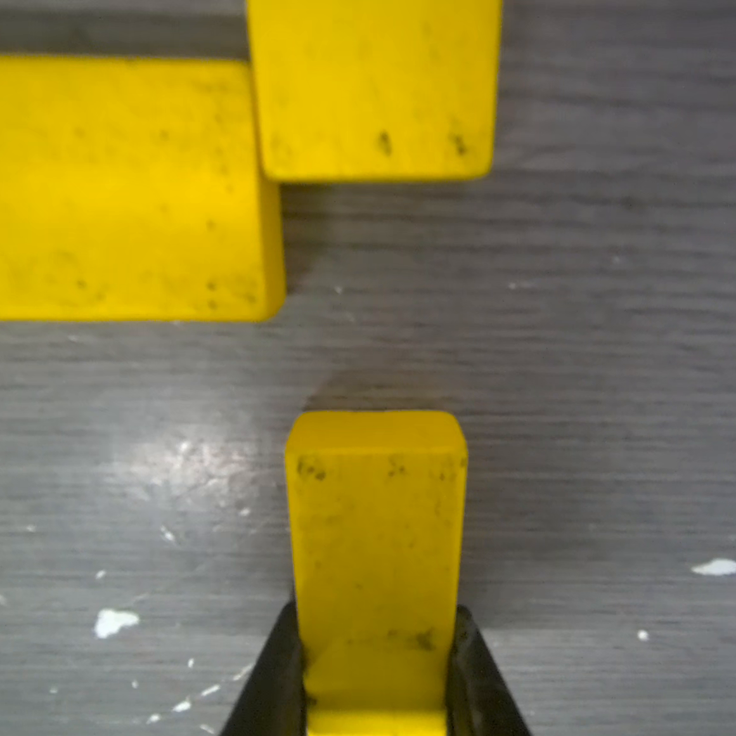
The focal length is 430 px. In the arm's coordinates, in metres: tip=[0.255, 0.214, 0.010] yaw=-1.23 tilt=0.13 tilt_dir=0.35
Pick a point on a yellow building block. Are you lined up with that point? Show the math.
Yellow building block: pixel (26, 186)
Spot straight below the gripper: (400, 625)
Gap right in the image ~ -0.046 m
Gap up in the image ~ 0.083 m
Image right, in the arm's axes = (cos(yaw), sin(yaw)) = (cos(-1.23), sin(-1.23)) = (0.334, -0.942)
Image up, in the arm's axes = (-sin(yaw), cos(yaw)) = (0.942, 0.334)
Move = gap right * image right + gap up * image up = -0.046 * (0.334, -0.942) + 0.083 * (0.942, 0.334) = (0.063, 0.071) m
Target = tip + move = (0.255, 0.214) + (0.063, 0.071) = (0.318, 0.285) m
Distance to move = sqrt(0.063**2 + 0.071**2) = 0.095 m
Lined up (within 0.02 m)? 0.095 >= 0.02, so no
